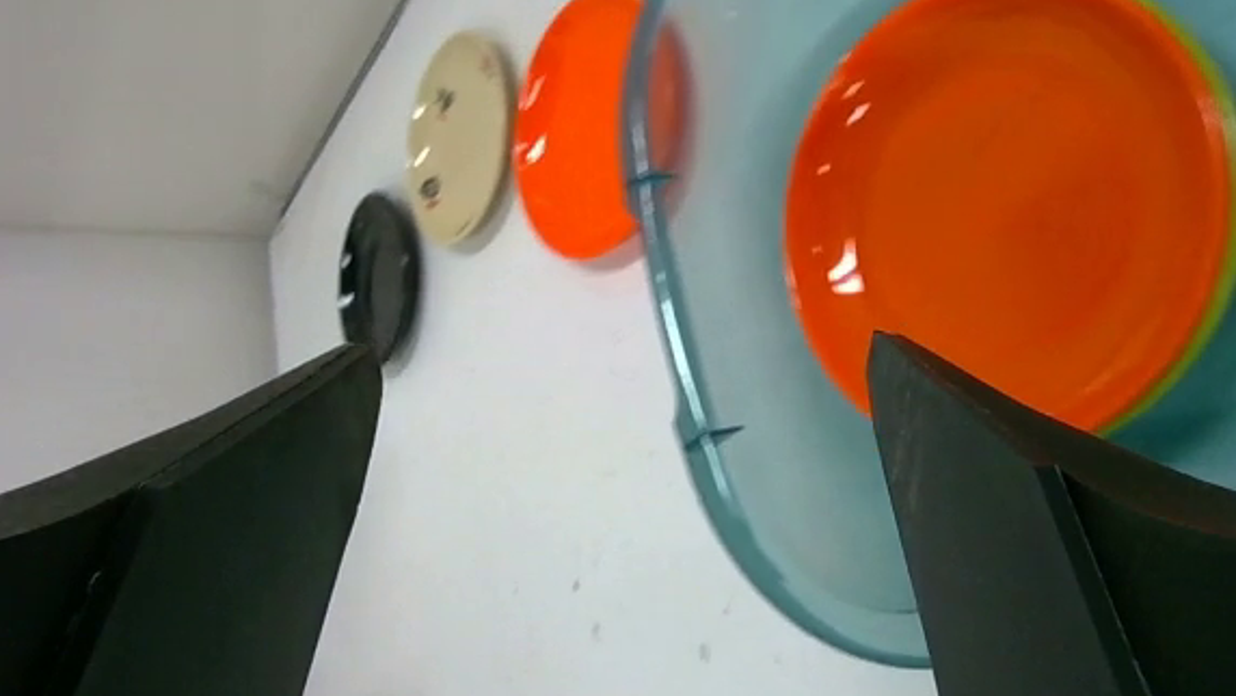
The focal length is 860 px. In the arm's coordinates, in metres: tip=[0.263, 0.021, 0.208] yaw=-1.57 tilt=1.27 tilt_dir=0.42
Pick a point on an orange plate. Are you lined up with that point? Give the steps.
Orange plate: pixel (1010, 195)
Spot straight below the gripper: (1049, 369)
Error right in the picture ~ -0.007 m
Error up in the picture ~ 0.051 m
Picture right, in the arm's axes = (cos(yaw), sin(yaw)) = (cos(-1.57), sin(-1.57)) = (0.001, -1.000)
Picture up, in the arm's axes = (-sin(yaw), cos(yaw)) = (1.000, 0.001)
Move = error right * picture right + error up * picture up = -0.007 * (0.001, -1.000) + 0.051 * (1.000, 0.001) = (0.051, 0.007) m
New position = tip + move = (0.263, 0.021) + (0.051, 0.007) = (0.314, 0.028) m
Length of the move = sqrt(0.051**2 + 0.007**2) = 0.051 m
Lined up (within 0.02 m)? 0.051 >= 0.02, so no
